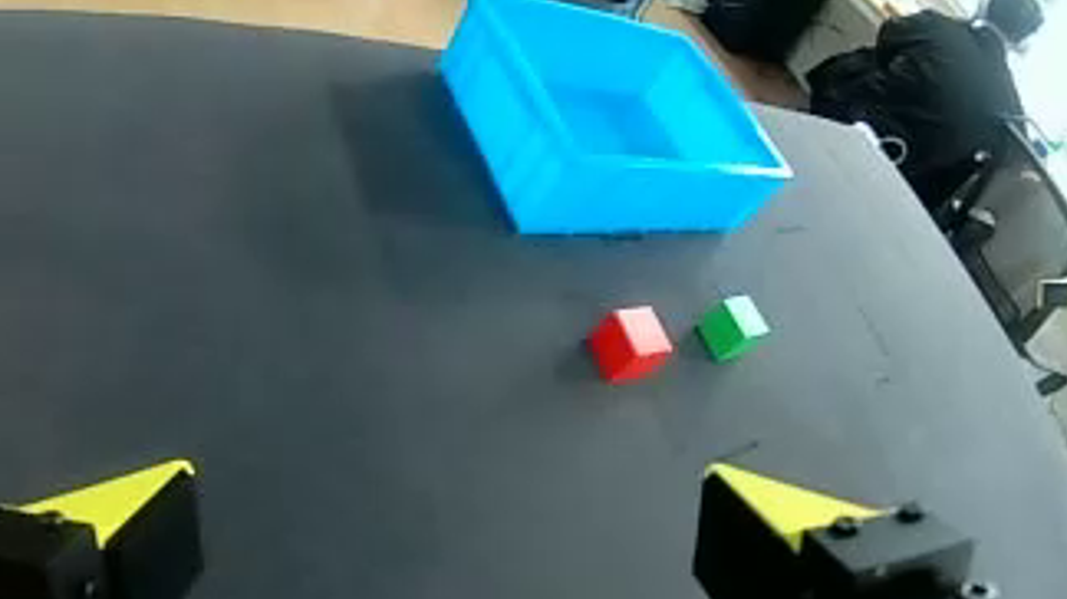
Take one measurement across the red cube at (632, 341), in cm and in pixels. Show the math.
True size ≈ 4.4 cm
Edge pixels: (593, 361), (664, 326)
Size in pixels = sqrt((664 - 593)^2 + (361 - 326)^2) = 79 px
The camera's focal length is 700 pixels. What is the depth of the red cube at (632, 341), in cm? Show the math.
Depth = focal length * true size / size in pixels = 700 * 4.4 / 79 = 39.0 cm
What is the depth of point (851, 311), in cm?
52.9
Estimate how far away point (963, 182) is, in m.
1.635
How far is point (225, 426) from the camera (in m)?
0.259
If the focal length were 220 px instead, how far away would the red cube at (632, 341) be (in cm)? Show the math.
Depth = focal length * true size / size in pixels = 220 * 4.4 / 79 = 12.3 cm
